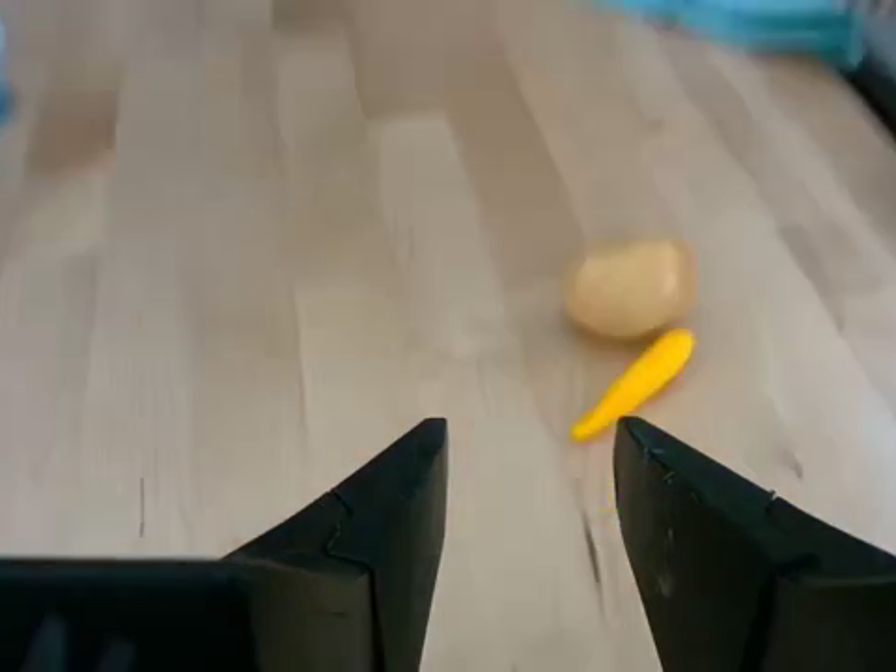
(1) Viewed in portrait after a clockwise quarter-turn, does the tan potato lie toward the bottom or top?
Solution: bottom
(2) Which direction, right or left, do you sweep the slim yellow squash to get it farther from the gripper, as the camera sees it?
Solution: right
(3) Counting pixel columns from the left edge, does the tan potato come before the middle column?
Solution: no
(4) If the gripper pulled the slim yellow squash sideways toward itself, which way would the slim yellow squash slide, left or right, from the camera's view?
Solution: left
